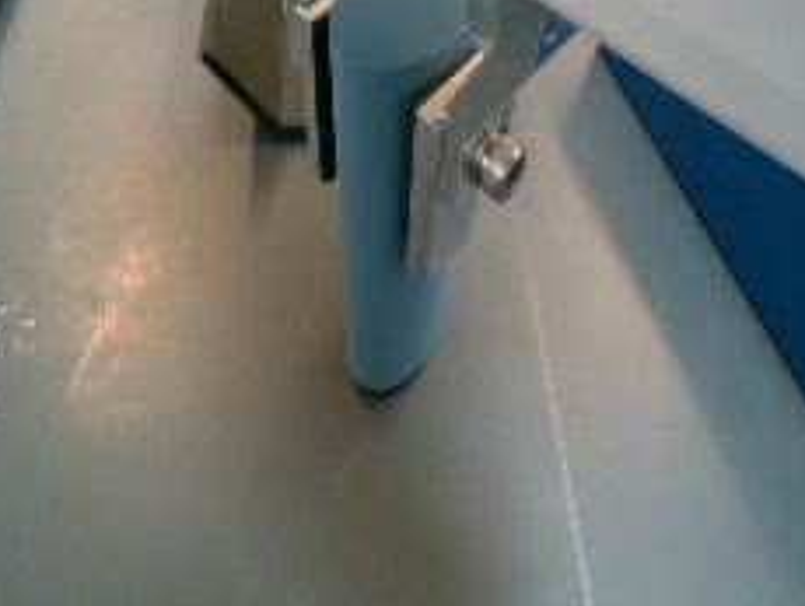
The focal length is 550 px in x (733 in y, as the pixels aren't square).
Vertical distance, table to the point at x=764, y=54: 13.9 cm.
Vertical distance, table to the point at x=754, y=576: 0.0 cm.
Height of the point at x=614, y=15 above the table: 13.4 cm.
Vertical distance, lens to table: 17.5 cm.
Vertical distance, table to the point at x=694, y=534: 0.0 cm.
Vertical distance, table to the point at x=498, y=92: 10.0 cm.
